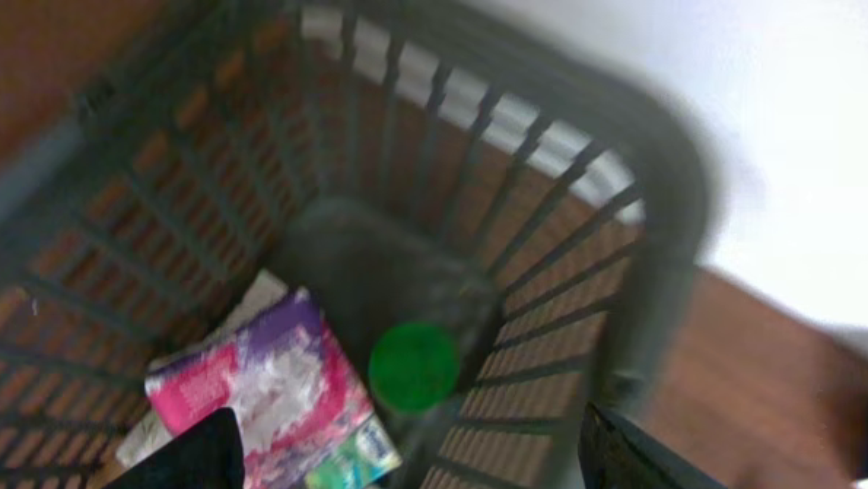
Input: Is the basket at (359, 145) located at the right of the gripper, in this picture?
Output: No.
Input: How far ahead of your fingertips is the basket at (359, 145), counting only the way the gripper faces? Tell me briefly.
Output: The approach-axis offset between the TCP and the basket at (359, 145) is 33.9 cm.
